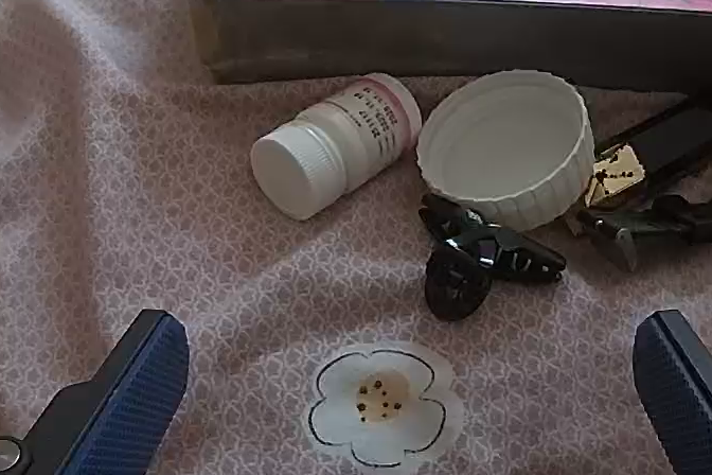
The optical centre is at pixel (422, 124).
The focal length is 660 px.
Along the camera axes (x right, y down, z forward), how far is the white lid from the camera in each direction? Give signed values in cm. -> (2.6, 0.2, 18.1)
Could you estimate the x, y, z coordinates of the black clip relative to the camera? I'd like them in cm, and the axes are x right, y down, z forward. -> (1.5, 2.8, 16.1)
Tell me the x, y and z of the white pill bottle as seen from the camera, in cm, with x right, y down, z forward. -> (-2.2, 0.2, 17.4)
